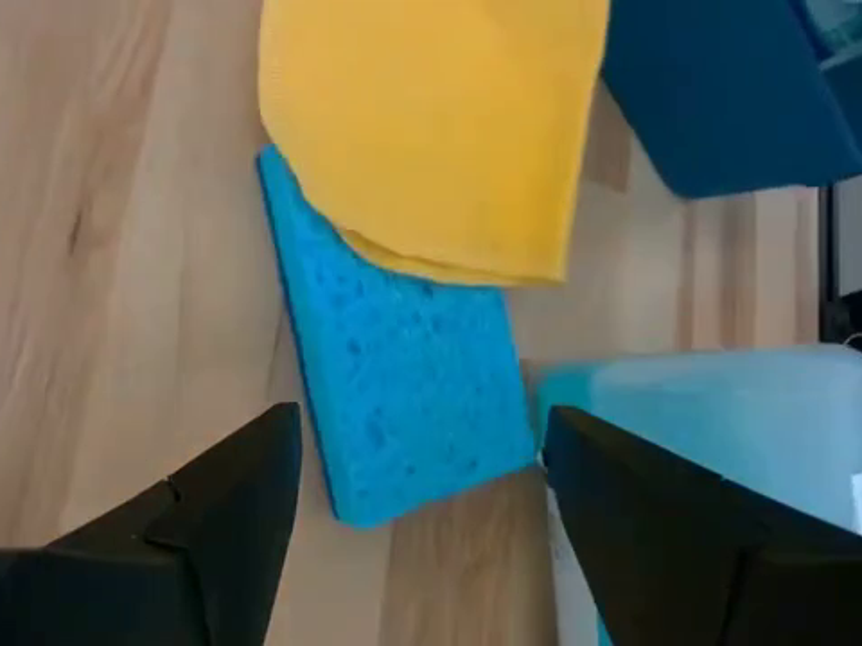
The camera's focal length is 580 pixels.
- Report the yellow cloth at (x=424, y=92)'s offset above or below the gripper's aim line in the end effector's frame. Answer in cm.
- 6.2 centimeters up.
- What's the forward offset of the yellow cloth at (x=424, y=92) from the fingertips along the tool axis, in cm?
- About 7.6 centimeters.
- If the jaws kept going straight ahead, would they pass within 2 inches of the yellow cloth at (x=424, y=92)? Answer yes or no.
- no
